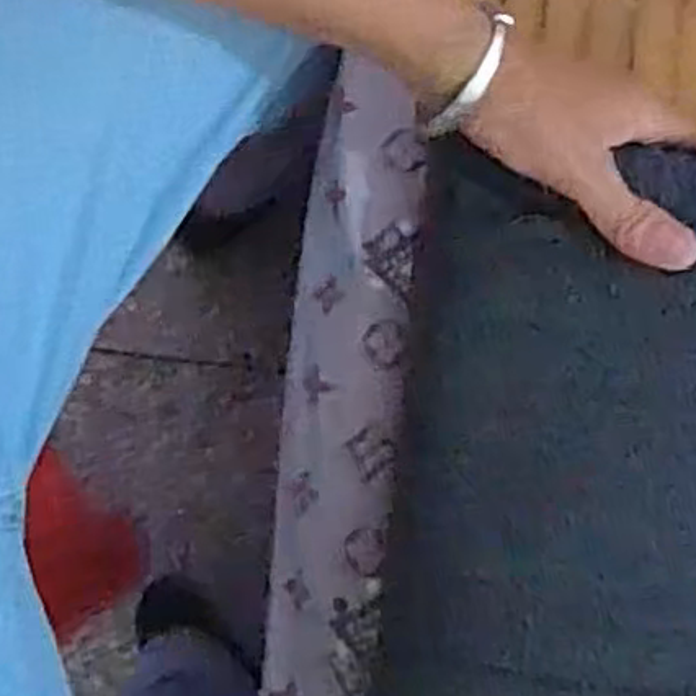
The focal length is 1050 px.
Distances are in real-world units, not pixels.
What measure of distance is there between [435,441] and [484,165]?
123 millimetres

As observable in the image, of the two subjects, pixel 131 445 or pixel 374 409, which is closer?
pixel 374 409

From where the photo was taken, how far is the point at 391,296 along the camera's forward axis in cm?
48.3

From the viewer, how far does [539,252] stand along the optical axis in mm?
455

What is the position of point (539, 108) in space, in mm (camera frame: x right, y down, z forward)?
(72, -90, 389)

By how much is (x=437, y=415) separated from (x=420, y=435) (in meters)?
0.011

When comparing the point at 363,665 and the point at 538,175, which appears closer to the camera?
the point at 538,175

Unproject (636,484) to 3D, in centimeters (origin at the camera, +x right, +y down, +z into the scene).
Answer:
(11.0, 5.0, 42.9)

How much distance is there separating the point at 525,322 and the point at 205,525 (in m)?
0.508

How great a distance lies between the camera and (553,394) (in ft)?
1.469

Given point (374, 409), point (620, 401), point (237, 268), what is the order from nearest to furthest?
point (620, 401), point (374, 409), point (237, 268)

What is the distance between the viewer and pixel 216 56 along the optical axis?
45.5 cm

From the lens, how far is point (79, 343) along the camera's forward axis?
1.489 feet

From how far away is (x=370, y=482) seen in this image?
0.476m

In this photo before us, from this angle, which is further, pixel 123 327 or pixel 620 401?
pixel 123 327

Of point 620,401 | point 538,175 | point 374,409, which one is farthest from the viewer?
point 374,409

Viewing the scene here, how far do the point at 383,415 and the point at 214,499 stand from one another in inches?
17.83

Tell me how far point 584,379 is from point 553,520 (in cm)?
5.7

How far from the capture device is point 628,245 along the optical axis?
15.56 inches

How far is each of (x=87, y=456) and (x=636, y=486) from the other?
587mm

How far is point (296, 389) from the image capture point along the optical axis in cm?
49.4

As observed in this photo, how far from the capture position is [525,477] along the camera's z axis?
1.463 ft

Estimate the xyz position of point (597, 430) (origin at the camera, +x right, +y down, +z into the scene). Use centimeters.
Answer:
(9.8, 3.1, 43.9)
